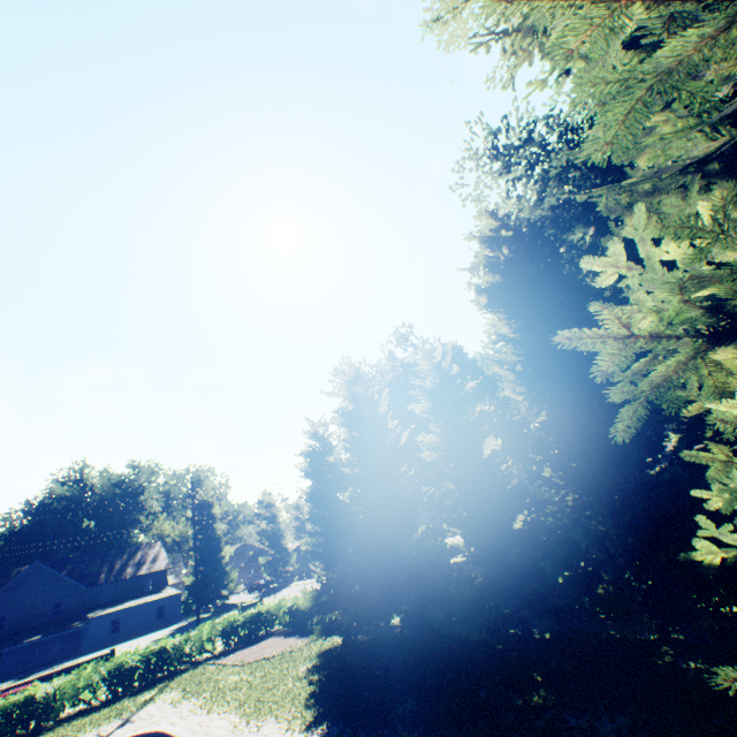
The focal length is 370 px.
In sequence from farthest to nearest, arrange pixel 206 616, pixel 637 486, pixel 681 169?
pixel 206 616
pixel 637 486
pixel 681 169

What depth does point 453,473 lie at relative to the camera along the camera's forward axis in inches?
579

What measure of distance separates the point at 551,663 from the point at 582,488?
215 inches

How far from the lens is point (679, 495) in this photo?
964 cm

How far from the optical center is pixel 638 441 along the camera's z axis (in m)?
11.0

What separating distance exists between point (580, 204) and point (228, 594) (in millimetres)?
57264

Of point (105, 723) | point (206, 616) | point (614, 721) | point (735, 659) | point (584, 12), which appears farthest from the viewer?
point (206, 616)

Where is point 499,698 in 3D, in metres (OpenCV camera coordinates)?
(3.64, 9.18, 10.25)

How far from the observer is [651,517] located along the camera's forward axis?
10773mm

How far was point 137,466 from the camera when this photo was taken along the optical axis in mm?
73938

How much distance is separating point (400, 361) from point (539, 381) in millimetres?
27430

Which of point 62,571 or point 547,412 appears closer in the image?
point 547,412

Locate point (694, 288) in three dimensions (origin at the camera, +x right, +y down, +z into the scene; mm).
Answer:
(3028, -742, 3418)

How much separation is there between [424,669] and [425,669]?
105 millimetres

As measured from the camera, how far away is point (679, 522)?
31.9 ft

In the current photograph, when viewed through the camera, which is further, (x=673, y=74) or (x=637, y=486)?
(x=637, y=486)

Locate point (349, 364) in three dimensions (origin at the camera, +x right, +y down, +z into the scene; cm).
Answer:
(-112, -24, 2167)

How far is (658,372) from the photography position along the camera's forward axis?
3697mm

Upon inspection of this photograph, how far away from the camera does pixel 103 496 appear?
66062 millimetres

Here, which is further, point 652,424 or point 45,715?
point 45,715

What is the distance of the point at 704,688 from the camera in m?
8.38

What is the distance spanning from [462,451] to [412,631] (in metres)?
7.82

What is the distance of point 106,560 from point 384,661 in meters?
56.0
